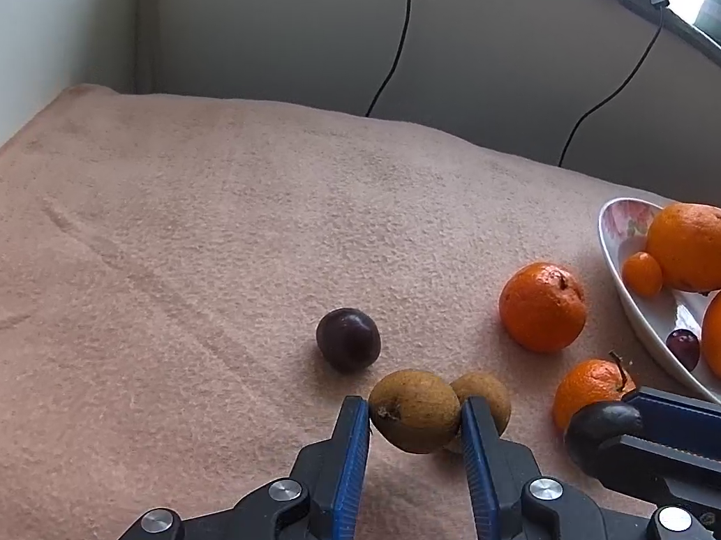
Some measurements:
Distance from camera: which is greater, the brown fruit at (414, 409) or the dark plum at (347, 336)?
It would be the dark plum.
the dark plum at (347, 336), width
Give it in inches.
It's about 0.9 in across.
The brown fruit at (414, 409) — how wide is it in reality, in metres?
The brown fruit at (414, 409): about 0.026 m.
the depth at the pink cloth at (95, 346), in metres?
Its depth is about 0.126 m.
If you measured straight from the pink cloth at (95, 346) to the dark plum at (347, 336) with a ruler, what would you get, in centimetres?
I'd say 9.7 cm.
